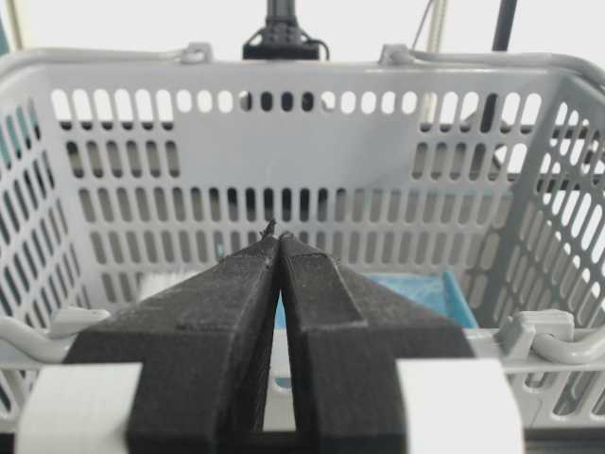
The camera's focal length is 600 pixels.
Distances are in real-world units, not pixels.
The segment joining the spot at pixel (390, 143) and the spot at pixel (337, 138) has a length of 4.0 cm.
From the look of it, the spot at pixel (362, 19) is 96.3 cm from the camera.
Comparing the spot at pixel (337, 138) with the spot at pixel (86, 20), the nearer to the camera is the spot at pixel (337, 138).
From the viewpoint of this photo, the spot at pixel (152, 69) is 39.3 cm away.
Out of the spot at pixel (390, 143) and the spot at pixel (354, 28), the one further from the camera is the spot at pixel (354, 28).
